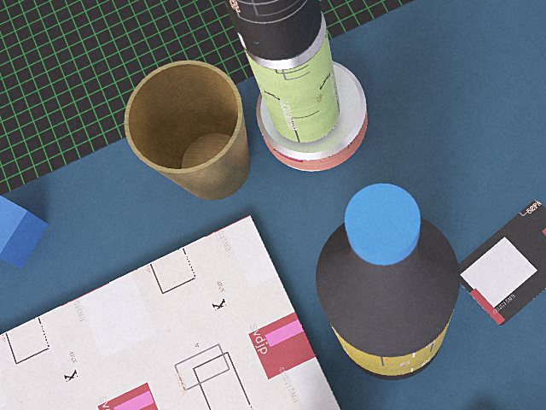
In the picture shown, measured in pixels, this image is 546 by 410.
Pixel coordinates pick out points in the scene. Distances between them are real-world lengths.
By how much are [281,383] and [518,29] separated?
33.6 centimetres

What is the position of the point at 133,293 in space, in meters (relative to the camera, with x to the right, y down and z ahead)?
(-0.107, 0.068, 0.643)

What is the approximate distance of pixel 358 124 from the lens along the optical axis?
0.63 m

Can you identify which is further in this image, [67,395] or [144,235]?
[144,235]

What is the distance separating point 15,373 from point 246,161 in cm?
23.8

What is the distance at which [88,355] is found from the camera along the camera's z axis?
63.4cm

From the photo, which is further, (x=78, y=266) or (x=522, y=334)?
(x=78, y=266)

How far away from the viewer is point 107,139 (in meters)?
1.62

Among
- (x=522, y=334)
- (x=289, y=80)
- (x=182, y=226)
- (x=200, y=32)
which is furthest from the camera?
(x=200, y=32)

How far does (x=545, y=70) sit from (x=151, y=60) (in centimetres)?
110.9

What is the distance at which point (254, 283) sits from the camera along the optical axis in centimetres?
63.1

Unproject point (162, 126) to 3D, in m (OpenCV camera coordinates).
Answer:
(-0.084, -0.059, 0.635)

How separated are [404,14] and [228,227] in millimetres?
230

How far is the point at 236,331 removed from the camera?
0.62 metres

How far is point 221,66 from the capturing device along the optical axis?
1629mm

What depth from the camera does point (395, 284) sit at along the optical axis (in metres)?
0.39

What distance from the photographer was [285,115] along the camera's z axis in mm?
583
